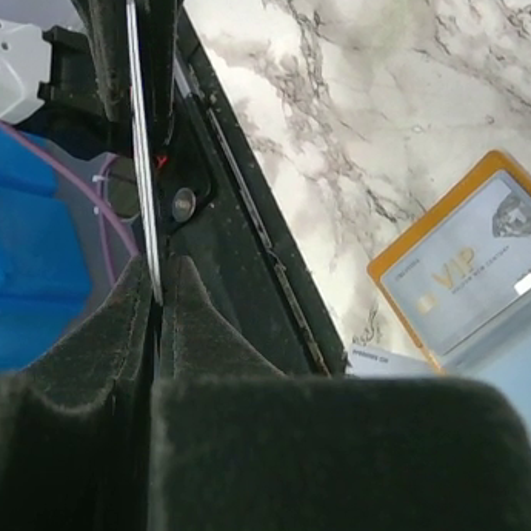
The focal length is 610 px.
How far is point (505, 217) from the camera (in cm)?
30.8
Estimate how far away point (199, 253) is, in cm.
50.2
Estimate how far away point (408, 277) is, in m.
0.344
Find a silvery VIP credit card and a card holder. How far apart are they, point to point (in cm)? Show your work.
Silvery VIP credit card: at (493, 248), depth: about 31.0 cm
Card holder: at (500, 287), depth: about 30.4 cm
Gap in the image plane: about 1.9 cm
Depth gap = 31.0 - 30.4 = 0.6 cm
Total distance = sqrt(gap in the image plane^2 + depth gap^2) = sqrt(1.9^2 + 0.6^2) = 2.0 cm
